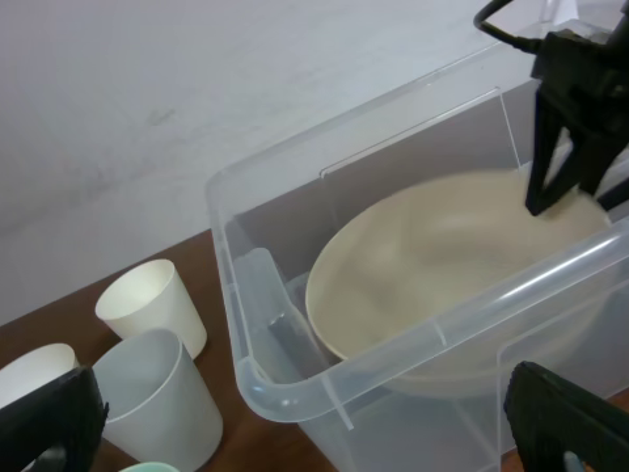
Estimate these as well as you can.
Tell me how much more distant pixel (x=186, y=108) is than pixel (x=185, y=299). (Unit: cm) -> 17.8
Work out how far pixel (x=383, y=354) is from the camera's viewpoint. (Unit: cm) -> 15.9
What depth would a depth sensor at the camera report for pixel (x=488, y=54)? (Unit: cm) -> 38.4
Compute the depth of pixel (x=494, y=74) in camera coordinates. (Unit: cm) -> 39.3
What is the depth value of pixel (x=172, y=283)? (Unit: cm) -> 35.2
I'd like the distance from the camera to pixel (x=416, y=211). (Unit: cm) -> 37.0
